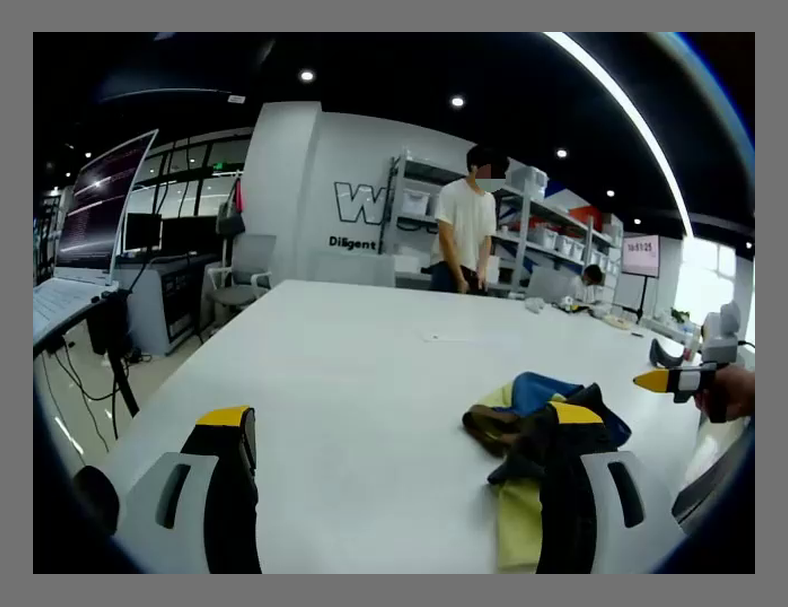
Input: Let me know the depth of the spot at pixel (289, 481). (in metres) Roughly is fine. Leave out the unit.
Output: 0.15
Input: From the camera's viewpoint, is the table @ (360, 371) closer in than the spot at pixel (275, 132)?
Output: yes
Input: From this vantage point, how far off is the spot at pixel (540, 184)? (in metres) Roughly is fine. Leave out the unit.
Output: 2.42
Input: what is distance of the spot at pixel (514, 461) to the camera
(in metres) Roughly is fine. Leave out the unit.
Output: 0.14
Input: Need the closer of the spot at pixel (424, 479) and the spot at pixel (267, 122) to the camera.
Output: spot at pixel (424, 479)
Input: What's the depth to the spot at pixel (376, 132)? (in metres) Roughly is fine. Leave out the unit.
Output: 2.33
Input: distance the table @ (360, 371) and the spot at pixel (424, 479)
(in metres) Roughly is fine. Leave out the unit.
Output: 0.21
